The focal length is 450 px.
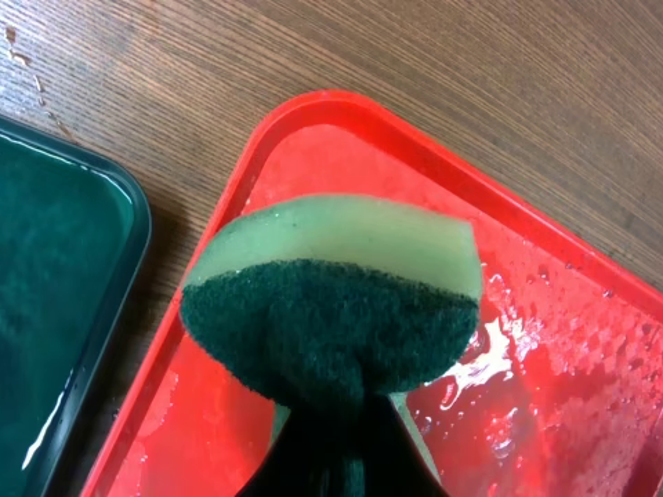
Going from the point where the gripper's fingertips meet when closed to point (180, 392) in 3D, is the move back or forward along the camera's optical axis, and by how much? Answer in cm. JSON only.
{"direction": "forward", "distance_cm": 12.7}

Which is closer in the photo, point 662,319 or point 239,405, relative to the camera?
point 239,405

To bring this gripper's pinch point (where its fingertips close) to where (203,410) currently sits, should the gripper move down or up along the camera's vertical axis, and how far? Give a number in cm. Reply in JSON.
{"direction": "down", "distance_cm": 4.8}

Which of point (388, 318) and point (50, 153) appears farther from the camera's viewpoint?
point (50, 153)

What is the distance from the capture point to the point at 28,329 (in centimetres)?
19.6

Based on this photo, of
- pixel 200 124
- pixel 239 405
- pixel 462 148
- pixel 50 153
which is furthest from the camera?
pixel 462 148

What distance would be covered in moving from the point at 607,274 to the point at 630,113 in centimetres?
11.3

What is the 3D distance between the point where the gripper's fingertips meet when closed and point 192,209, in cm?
14.8

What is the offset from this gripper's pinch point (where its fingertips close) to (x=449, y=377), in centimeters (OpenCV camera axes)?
(7.2, 4.7, 18.3)

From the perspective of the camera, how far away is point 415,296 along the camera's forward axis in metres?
0.078

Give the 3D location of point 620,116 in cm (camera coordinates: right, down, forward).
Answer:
(20.0, -9.1, 30.0)

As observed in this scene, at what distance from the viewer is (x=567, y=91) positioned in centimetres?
28.1

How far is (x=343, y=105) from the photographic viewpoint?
0.708ft

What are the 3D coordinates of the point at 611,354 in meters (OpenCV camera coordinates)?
(0.210, 0.079, 0.326)

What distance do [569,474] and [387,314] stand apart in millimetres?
343

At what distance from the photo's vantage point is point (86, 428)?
212 millimetres

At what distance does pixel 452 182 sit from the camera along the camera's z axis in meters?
0.250

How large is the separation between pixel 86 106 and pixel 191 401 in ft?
0.474

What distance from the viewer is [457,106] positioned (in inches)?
10.07

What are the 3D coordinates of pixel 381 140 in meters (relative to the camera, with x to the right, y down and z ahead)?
(0.026, -0.056, 0.232)

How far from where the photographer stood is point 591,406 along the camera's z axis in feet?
1.074

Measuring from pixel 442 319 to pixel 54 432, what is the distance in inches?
8.03

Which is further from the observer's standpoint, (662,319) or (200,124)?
(662,319)

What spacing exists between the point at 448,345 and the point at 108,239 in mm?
170

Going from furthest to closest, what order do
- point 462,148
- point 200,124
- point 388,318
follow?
point 462,148 → point 200,124 → point 388,318

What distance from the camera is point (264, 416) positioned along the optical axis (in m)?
0.239

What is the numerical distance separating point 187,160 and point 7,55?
78 millimetres
